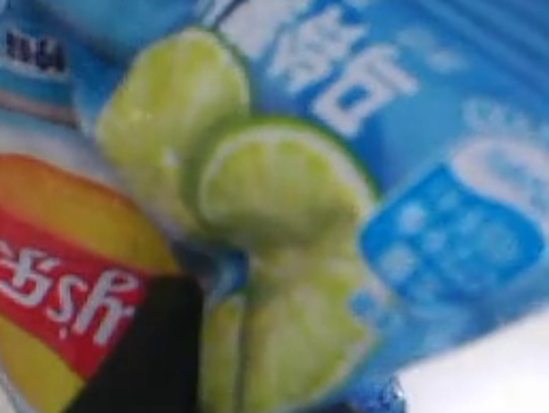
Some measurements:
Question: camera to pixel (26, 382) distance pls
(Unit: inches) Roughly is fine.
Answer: The range from the camera to pixel (26, 382) is 5 in.

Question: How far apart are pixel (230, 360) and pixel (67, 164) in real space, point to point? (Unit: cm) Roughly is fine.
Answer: The vector from pixel (230, 360) to pixel (67, 164) has a length of 3 cm.

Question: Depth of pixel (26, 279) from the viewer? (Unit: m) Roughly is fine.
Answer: The depth of pixel (26, 279) is 0.12 m.

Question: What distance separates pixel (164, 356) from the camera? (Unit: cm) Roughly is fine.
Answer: In camera coordinates, pixel (164, 356) has a depth of 10 cm.

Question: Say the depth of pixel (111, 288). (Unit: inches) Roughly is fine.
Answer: Pixel (111, 288) sits 5 in from the camera.

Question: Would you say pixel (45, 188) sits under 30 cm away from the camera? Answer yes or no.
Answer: Yes

